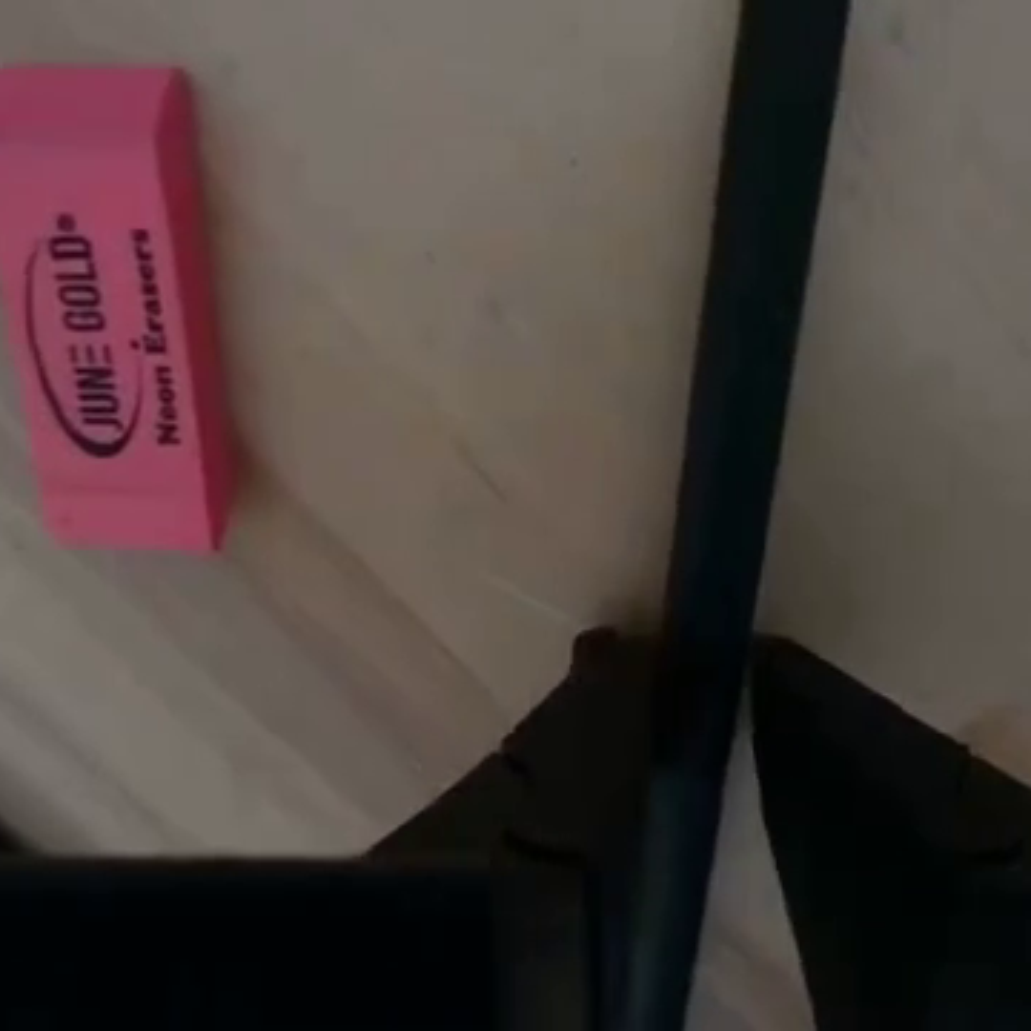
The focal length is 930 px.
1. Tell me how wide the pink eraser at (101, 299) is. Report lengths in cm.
Just about 1.9 cm.
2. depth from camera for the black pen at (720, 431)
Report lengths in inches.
About 3.6 in from the camera.
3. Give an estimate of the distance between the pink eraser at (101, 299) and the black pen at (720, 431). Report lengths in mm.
roughly 62 mm
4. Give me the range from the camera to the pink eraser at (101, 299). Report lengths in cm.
Close to 9.1 cm.
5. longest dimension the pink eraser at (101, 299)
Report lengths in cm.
Roughly 4.7 cm at its longest.
